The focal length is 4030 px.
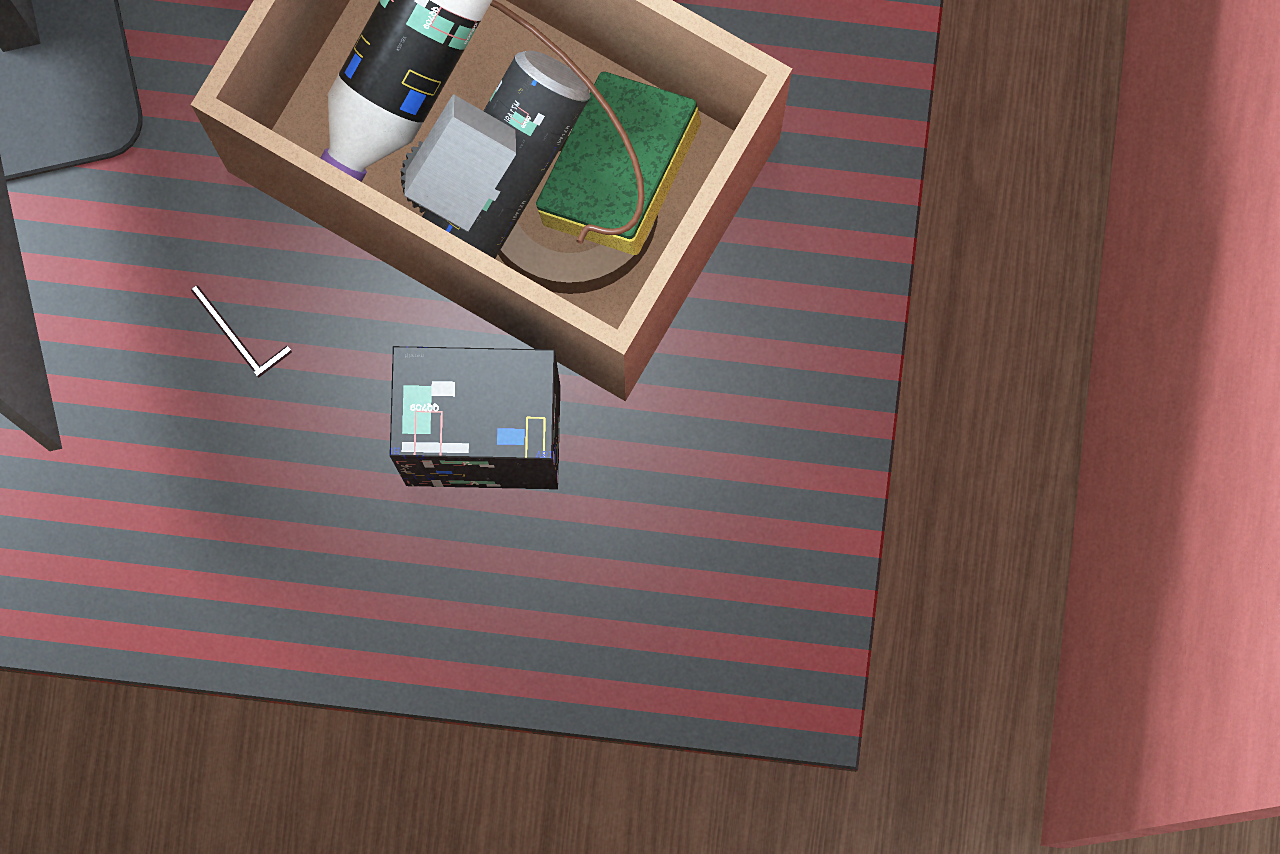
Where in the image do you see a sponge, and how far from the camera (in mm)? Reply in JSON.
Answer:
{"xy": [606, 164], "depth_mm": 2529}

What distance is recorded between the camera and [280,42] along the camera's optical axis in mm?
2499

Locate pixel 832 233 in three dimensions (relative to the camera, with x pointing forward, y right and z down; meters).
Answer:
(2.621, 0.125, -0.126)

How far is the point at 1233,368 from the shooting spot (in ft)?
8.360

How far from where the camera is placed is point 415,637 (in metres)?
2.589

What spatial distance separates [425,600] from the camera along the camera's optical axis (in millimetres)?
2592

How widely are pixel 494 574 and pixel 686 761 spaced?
887 mm

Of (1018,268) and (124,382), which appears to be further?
(1018,268)

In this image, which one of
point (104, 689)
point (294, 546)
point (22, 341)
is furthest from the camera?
point (104, 689)

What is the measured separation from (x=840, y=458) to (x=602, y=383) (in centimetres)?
16.2

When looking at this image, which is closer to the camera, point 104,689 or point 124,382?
point 124,382

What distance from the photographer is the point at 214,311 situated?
8.562 ft

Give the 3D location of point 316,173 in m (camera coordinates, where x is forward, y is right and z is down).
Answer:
(2.402, -0.193, -0.151)

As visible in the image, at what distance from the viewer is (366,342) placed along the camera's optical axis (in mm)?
2612

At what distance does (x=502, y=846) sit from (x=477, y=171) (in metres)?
1.128

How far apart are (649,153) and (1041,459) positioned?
1032 mm

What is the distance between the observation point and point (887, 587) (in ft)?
11.377

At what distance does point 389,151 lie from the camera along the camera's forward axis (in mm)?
2511
